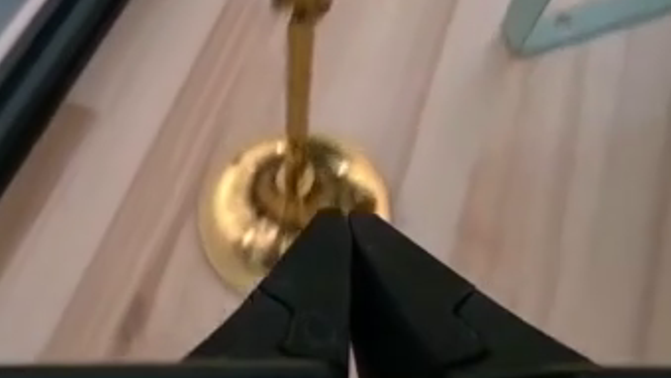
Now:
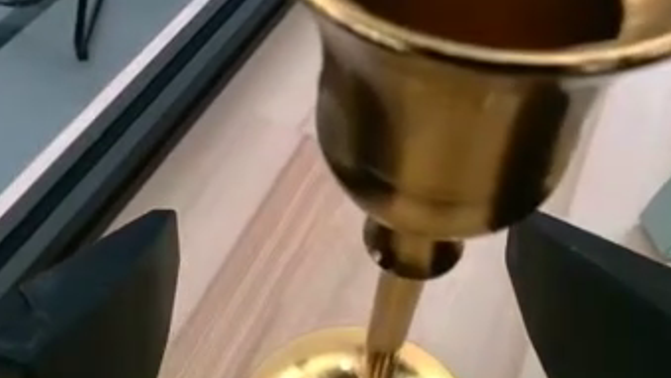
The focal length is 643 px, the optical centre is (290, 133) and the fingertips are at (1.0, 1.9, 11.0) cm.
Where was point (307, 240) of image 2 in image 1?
[244, 69]
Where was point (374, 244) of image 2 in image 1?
[279, 1]
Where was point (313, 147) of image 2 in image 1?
out of view
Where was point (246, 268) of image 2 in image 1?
[195, 98]
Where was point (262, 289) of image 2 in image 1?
[210, 113]
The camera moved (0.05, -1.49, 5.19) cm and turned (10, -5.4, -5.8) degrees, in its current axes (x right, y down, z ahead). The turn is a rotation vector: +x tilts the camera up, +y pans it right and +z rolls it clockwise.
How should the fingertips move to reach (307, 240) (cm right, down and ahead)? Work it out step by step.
Match in image 1: (244, 69)
Lens distortion: small
Without the rotation = (244, 69) rotated by (-10, 5.4, 5.8) degrees = (306, 180)
Parallax in y = 180 − 240 = -60 px
Pixels from centre = 180 − 133 = 47 px
Depth = (focal length × move down − pixels from centre × move ahead) / parallax = (643 × (-1.49) − 47 × 5.19) / (-60) = (-958.07 − 243.93) / (-60) = -1202 / (-60) = 20.0 cm
Right of the camera = (x − centre x) × depth / focal length = (307 − 290) × 20.0 / 643 = 0.5 cm
Down from the camera = (y − centre y) × depth / focal length = (240 − 133) × 20.0 / 643 = 3.3 cm
Offset = (right, down, depth) − fingertips = (0.5, 3.3, 20.0) − (1.0, 1.9, 11.0) = (-0.5, 1.4, 9.0) cm
Would the fingertips close on that exact spot? no
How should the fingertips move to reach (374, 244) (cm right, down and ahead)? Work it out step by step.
Match in image 1: (279, 1)
Lens distortion: small
Without the rotation = (279, 1) rotated by (-10, 5.4, 5.8) degrees = (347, 117)
Parallax in y = 117 − 244 = -127 px
Pixels from centre = 117 − 133 = -16 px
Depth = (focal length × move down − pixels from centre × move ahead) / parallax = (643 × (-1.49) − (-16) × 5.19) / (-127) = (-958.07 − (-83.04)) / (-127) = -875.03 / (-127) = 6.9 cm
Right of the camera = (x − centre x) × depth / focal length = (374 − 290) × 6.9 / 643 = 0.9 cm
Down from the camera = (y − centre y) × depth / focal length = (244 − 133) × 6.9 / 643 = 1.2 cm
Offset = (right, down, depth) − fingertips = (0.9, 1.2, 6.9) − (1.0, 1.9, 11.0) = (-0.1, -0.7, -4.1) cm
Would the fingertips close on that exact spot? no
